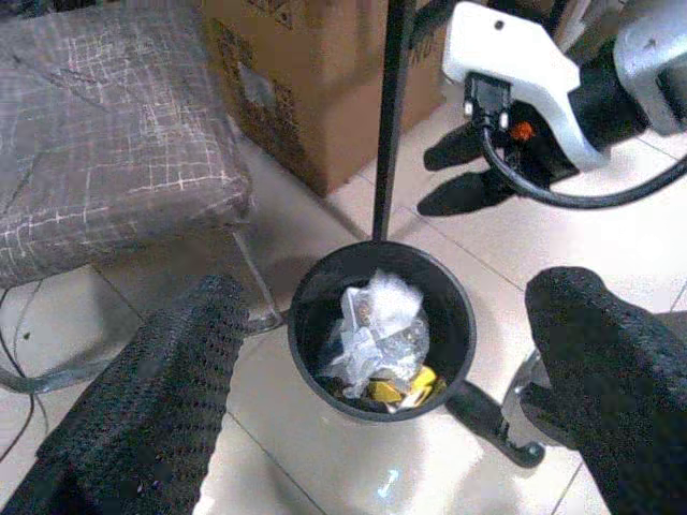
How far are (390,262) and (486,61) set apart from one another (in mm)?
481

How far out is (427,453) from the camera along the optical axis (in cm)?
69.7

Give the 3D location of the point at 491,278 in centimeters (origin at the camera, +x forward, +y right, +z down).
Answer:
(83.1, 27.6, 4.4)

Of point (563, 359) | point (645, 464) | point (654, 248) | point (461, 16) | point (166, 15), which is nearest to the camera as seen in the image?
point (645, 464)

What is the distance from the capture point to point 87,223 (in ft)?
1.37

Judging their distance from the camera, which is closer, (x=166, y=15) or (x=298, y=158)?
(x=166, y=15)

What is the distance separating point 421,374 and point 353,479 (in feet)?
0.66

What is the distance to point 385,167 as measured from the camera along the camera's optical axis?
0.65 metres

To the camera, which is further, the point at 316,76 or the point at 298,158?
the point at 298,158

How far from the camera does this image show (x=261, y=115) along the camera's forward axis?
2.847ft

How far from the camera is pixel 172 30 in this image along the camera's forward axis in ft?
1.74

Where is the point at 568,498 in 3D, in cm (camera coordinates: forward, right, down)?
(66.7, 34.2, 37.4)

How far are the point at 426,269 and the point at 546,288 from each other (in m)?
0.54

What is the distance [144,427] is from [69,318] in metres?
0.88

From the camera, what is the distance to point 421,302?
67.5 centimetres

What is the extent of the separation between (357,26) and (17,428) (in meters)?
0.82

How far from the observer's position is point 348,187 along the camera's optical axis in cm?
92.7

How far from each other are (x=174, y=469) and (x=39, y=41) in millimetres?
633

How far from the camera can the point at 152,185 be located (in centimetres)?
42.3

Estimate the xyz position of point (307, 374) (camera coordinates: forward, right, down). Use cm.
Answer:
(52.9, -4.6, 14.5)

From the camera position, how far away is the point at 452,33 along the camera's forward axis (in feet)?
0.63

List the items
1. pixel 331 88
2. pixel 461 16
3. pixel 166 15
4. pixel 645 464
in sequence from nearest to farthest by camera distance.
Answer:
pixel 645 464 → pixel 461 16 → pixel 166 15 → pixel 331 88
